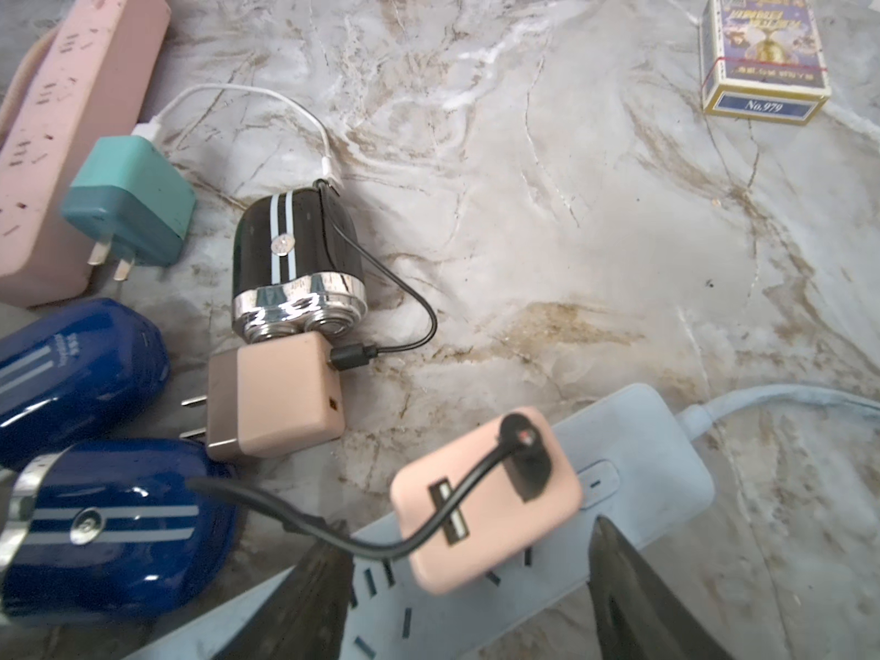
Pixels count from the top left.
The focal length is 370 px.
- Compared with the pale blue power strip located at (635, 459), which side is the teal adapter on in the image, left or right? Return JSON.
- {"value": "left"}
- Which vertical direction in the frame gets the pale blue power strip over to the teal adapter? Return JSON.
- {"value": "up"}
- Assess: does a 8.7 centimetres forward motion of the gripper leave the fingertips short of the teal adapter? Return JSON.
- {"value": true}
